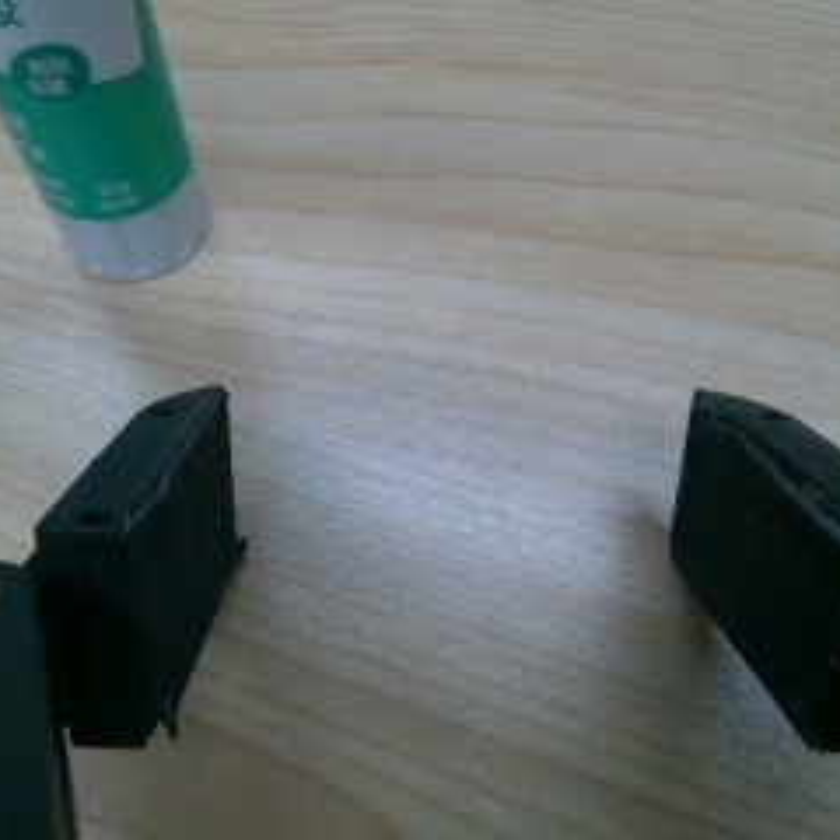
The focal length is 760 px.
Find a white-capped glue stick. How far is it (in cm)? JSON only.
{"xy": [68, 61], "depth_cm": 9.3}
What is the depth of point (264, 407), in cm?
11.7
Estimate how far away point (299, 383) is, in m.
0.12
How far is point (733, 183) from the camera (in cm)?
14.0
